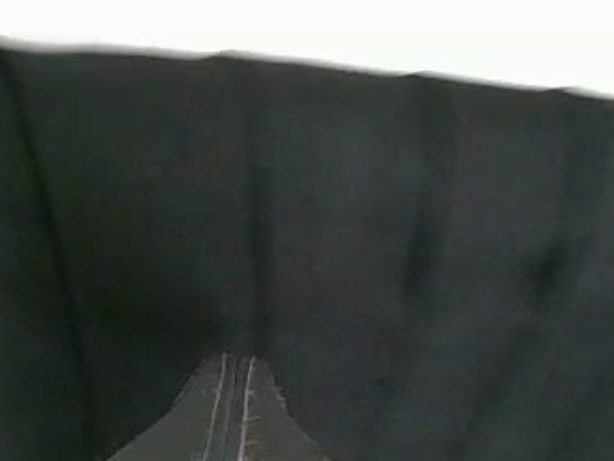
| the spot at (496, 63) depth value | 212 millimeters |
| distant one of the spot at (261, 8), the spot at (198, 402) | the spot at (261, 8) |
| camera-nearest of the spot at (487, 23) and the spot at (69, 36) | the spot at (69, 36) |
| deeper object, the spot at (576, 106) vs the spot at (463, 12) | the spot at (576, 106) |
